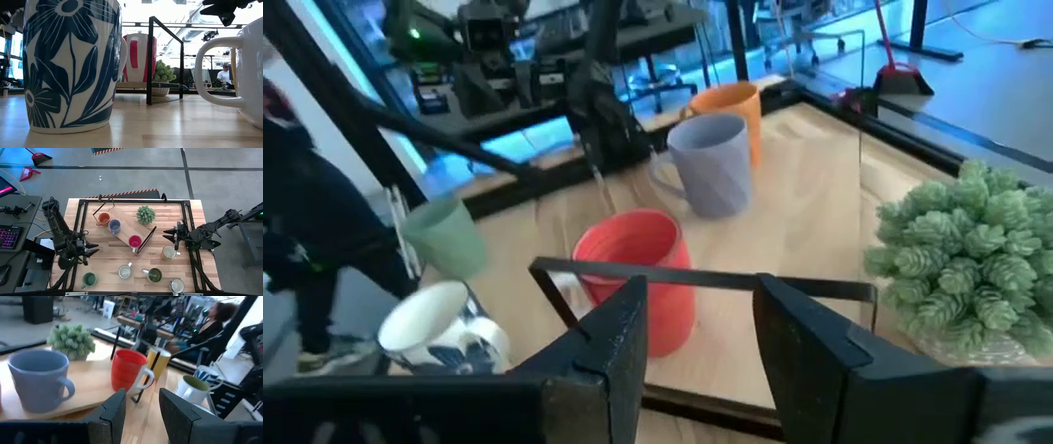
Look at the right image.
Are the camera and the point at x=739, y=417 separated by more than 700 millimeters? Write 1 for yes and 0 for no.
0
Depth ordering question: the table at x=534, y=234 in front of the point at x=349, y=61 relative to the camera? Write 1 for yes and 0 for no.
1
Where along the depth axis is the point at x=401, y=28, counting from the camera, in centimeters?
About 47.1 centimeters
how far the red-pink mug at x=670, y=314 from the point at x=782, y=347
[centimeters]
About 21.8 centimeters
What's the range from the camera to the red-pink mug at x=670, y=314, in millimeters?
About 297 millimeters
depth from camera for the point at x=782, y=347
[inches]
About 3.3 inches
